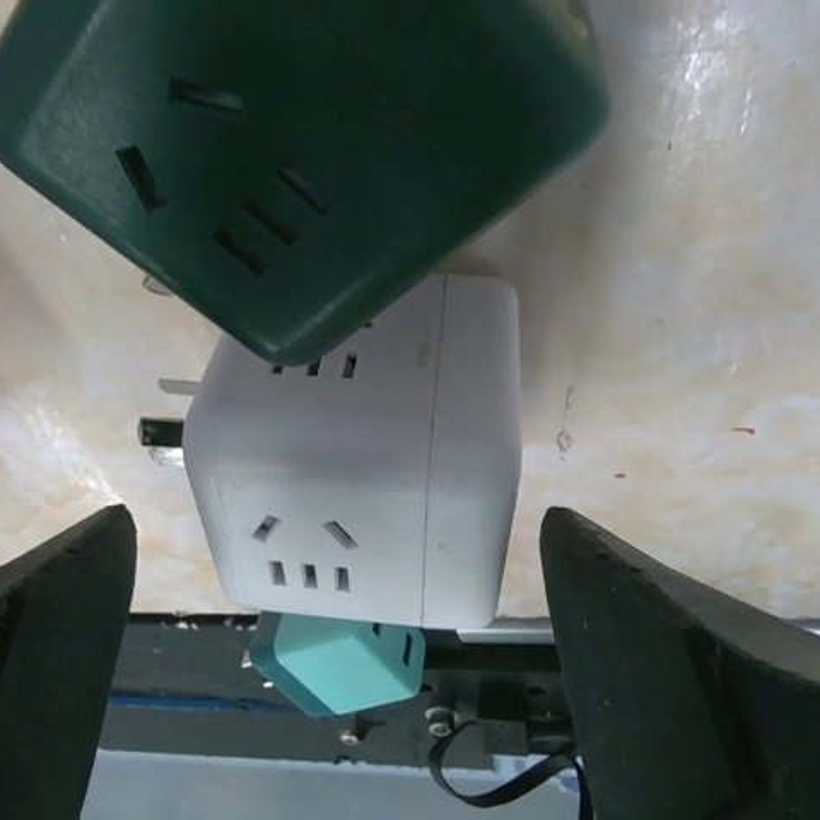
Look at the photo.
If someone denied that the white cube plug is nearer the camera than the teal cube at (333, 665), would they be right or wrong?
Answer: Wrong.
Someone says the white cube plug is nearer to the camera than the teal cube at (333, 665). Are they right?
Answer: Yes.
